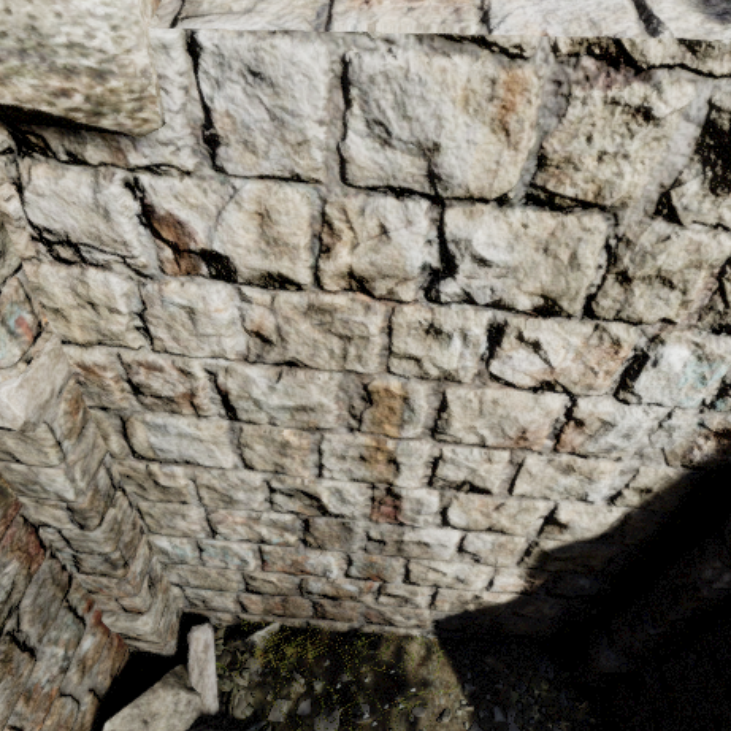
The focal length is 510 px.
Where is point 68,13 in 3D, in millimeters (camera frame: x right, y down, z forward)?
(-835, -998, 1452)

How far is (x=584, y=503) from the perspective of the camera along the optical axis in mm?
3112

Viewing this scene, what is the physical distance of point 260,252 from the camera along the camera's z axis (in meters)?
2.05

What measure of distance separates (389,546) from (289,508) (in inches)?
32.1

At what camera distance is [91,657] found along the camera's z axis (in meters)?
3.96

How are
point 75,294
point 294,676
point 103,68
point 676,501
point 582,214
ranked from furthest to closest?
point 294,676, point 676,501, point 75,294, point 582,214, point 103,68

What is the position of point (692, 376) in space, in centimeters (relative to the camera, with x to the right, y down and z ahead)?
(153, 5, 230)

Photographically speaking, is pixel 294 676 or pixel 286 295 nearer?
pixel 286 295

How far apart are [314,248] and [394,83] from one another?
2.21 ft

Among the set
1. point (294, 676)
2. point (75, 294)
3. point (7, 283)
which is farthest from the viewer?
point (294, 676)

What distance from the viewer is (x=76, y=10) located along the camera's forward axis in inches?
56.8

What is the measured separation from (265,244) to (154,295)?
598mm

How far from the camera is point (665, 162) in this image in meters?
1.64

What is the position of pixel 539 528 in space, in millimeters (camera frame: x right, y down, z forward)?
(1173, 1089, 3367)

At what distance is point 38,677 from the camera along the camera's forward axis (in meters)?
3.30

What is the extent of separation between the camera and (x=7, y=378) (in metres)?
2.21

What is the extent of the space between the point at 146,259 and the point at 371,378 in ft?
3.68

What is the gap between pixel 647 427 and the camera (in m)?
2.57

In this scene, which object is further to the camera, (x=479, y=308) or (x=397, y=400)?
(x=397, y=400)

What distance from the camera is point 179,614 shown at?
16.0 ft

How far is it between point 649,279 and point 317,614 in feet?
13.5

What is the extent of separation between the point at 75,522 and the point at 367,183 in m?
2.62

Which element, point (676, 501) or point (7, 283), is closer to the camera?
point (7, 283)
